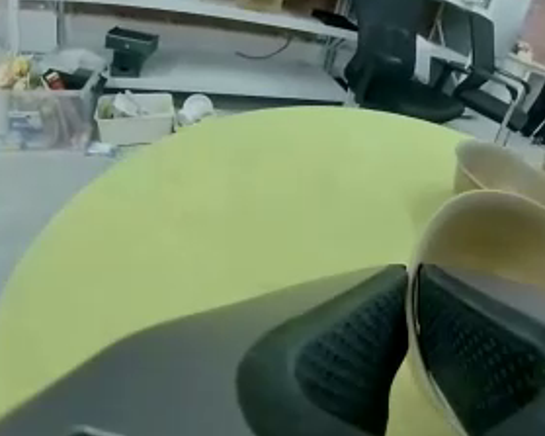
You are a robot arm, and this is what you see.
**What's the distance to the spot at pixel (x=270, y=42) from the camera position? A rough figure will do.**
approx. 209 cm

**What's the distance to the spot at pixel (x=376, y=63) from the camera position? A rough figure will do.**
approx. 110 cm

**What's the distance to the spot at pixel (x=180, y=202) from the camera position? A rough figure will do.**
approx. 25 cm

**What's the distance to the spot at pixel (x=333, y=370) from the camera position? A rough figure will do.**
approx. 9 cm

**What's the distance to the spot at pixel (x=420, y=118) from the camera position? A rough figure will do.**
approx. 114 cm

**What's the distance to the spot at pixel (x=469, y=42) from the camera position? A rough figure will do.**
approx. 185 cm

